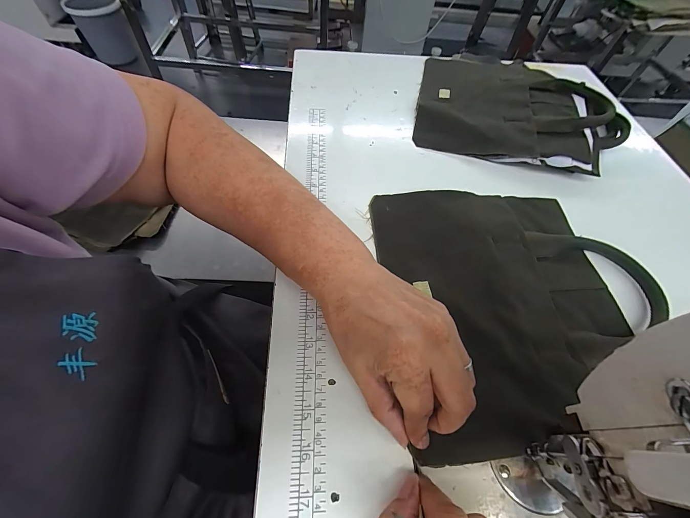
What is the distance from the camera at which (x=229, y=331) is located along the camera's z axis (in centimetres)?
40.4

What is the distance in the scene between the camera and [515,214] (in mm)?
330

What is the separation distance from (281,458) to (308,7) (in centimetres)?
267.5

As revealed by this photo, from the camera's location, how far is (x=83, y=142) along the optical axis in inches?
7.54

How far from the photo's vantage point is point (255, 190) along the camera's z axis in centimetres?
23.1

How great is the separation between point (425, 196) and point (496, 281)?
0.117 m

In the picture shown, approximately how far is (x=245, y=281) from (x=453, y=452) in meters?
0.450

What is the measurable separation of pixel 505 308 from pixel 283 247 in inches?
8.12

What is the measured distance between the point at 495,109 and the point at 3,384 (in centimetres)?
54.4

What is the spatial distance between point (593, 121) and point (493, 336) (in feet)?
1.146

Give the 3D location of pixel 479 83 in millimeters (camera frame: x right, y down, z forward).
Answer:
(214, -279, 472)

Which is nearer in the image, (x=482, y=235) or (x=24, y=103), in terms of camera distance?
(x=24, y=103)

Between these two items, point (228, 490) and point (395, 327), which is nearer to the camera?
point (395, 327)

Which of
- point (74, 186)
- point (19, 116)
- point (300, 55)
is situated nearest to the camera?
point (19, 116)

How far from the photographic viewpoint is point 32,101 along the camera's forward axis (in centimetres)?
16.6

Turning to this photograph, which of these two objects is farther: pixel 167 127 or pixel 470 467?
pixel 167 127

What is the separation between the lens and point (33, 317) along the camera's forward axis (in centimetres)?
16.1

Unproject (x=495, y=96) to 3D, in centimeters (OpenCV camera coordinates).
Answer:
(22.5, -24.1, 44.3)

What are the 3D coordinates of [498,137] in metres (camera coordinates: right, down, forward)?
(0.198, -0.157, 0.383)

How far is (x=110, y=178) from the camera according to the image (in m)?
0.218

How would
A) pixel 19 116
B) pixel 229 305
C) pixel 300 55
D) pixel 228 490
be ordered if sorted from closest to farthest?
pixel 19 116 < pixel 228 490 < pixel 229 305 < pixel 300 55

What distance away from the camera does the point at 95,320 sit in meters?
0.183

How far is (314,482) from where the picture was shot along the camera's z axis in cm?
19.7
